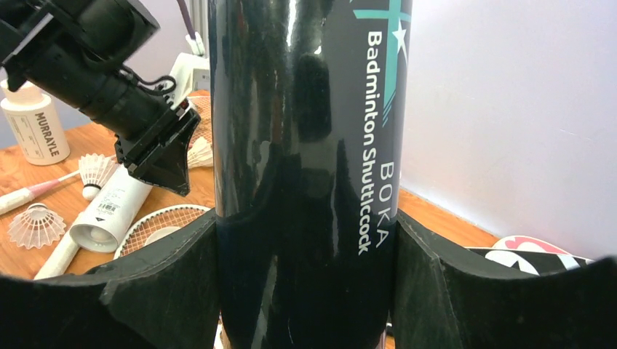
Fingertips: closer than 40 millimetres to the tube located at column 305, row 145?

No

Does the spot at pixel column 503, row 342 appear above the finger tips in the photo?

No

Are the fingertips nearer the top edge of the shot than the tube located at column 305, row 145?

No

